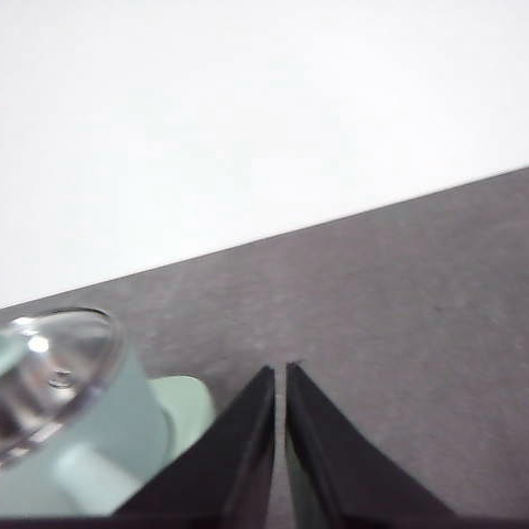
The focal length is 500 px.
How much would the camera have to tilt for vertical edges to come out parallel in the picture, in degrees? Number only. 25
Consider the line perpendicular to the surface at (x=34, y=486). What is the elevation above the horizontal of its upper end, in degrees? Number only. 2
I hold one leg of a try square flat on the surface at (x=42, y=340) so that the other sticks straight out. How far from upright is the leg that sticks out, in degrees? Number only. 23
